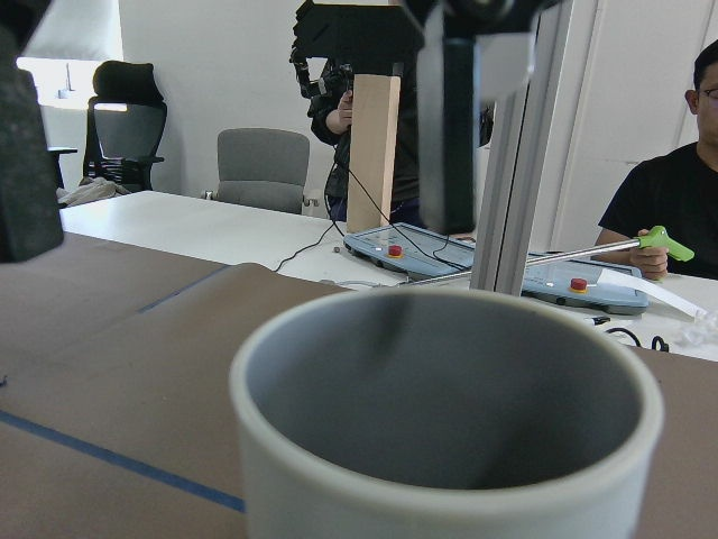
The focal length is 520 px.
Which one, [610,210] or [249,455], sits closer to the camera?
[249,455]

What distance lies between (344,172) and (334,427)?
54.53 inches

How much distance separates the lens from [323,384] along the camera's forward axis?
13.8cm

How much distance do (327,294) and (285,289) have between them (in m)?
0.059

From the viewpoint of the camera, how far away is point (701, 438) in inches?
18.14

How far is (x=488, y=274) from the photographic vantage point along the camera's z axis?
627mm

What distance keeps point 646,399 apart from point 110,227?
1.350 metres

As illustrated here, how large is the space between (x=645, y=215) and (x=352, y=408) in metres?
1.489

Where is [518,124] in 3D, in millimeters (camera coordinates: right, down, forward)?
(173, -157, 567)

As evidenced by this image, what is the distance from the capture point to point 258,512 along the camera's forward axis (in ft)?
0.316

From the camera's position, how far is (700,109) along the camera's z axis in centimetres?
129.3

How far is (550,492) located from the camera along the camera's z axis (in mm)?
80

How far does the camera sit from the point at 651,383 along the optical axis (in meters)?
0.106

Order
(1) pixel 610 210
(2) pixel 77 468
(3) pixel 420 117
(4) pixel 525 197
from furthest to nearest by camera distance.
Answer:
(1) pixel 610 210 > (4) pixel 525 197 > (2) pixel 77 468 > (3) pixel 420 117

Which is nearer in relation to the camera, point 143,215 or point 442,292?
point 442,292

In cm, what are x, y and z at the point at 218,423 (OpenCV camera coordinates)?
(-12.1, 13.3, 44.0)

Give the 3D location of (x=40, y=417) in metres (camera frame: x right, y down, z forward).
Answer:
(-0.269, 0.126, 0.435)

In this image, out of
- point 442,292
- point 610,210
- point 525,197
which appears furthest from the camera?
point 610,210

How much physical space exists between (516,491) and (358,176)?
126.3 centimetres

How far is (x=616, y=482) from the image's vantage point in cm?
8.7

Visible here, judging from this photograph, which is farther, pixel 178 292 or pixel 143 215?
pixel 143 215

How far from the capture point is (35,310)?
62.1cm

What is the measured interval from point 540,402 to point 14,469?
40.3 cm
